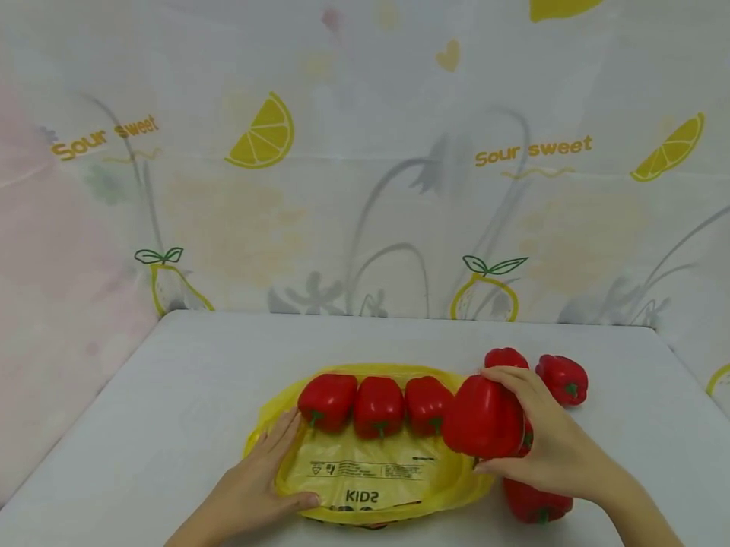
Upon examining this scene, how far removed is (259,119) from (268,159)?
5.7cm

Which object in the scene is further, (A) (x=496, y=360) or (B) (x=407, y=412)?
(A) (x=496, y=360)

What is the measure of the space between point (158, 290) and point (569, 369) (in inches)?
29.19

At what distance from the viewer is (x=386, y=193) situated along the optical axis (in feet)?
1.812

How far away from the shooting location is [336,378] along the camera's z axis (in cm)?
52.0

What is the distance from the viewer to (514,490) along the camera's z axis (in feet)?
1.299

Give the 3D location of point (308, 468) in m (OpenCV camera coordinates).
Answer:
(-0.071, 0.280, 0.476)

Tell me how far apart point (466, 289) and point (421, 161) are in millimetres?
278

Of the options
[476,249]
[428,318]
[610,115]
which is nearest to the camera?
[610,115]

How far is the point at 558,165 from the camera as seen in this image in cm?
48.3

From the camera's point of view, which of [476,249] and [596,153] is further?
[476,249]

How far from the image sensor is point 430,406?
1.527 ft

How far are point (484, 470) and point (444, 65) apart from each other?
0.496 metres

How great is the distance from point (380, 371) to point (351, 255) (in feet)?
0.733

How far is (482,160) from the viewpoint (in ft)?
1.647

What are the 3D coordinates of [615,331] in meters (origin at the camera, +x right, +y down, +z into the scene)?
(0.495, 0.128, 0.649)

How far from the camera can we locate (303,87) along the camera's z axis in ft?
1.543

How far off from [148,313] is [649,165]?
33.71 inches

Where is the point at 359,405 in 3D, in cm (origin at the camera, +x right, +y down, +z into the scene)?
(-0.6, 19.7, 48.4)

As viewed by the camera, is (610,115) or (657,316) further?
(657,316)

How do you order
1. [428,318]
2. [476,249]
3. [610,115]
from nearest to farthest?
[610,115]
[476,249]
[428,318]

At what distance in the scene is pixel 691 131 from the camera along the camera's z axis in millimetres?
446

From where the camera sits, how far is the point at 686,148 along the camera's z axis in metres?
0.459
